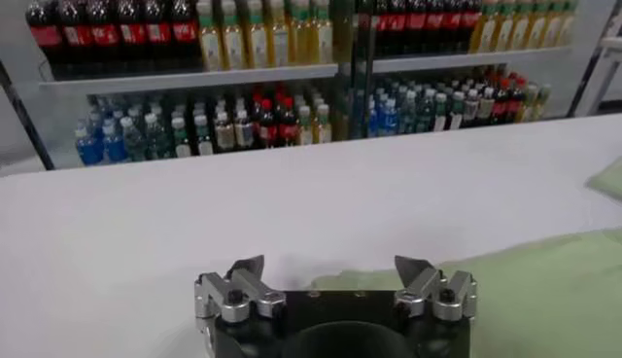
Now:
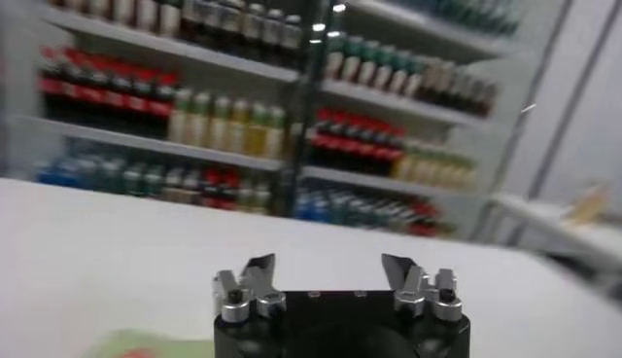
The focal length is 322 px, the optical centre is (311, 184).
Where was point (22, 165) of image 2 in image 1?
[59, 140]
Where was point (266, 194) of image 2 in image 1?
[326, 107]
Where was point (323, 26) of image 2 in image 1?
out of view
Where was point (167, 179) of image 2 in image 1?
[216, 116]
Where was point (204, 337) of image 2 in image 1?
out of view
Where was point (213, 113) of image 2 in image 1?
[246, 21]
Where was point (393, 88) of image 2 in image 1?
out of view
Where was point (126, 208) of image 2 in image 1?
[238, 174]
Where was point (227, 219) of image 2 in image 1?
[368, 155]
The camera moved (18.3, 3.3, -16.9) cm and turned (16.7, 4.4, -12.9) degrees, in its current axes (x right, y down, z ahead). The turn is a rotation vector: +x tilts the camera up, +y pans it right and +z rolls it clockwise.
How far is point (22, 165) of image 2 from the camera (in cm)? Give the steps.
Same point in image 1: (59, 140)
Lens distortion: small
Corrected for the turn = (59, 140) rotated by (-16.7, -4.4, 12.9) degrees = (30, 173)
Shift in x = 30 - 22 = 8 px, too small to triangulate
Depth by eye: about 117.4 cm
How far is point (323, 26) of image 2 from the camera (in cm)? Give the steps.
Same point in image 1: out of view, so can't triangulate
Depth by eye: about 111.5 cm
